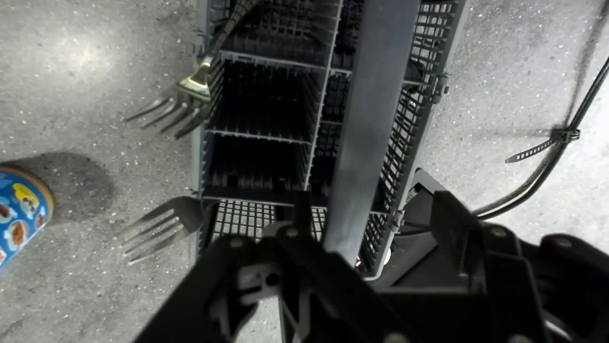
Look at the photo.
> How much distance separates the camera from the surface at (472, 116)? I need it in inches. Answer in a sentence.
Judging by eye, the surface at (472, 116) is 14.2 in from the camera.
> Between the surface at (21, 205) and the surface at (435, 62), which is further from where the shot was taken? Answer in a sentence.
Ranking the surface at (435, 62) and the surface at (21, 205) by depth, the farther comes out as the surface at (21, 205).
> I want to know how far the surface at (418, 142) is from the camera. I need it in inches. Answer in a sentence.
Relative to the camera, the surface at (418, 142) sits at a depth of 9.1 in.
> From where this photo was taken, how far away is the surface at (93, 135)? I need it in inches. Answer in a sentence.
In this image, the depth of the surface at (93, 135) is roughly 12.7 in.
> The surface at (32, 304) or the surface at (226, 325), which one's closer? Answer in a sentence.
Of the surface at (226, 325) and the surface at (32, 304), the camera is closer to the surface at (226, 325).
> Not the pixel distance, the real one: how far is the surface at (435, 62) from the surface at (32, 304)? I need it in inches. Answer in a sentence.
A straight line from the surface at (435, 62) to the surface at (32, 304) would be 19.4 in long.
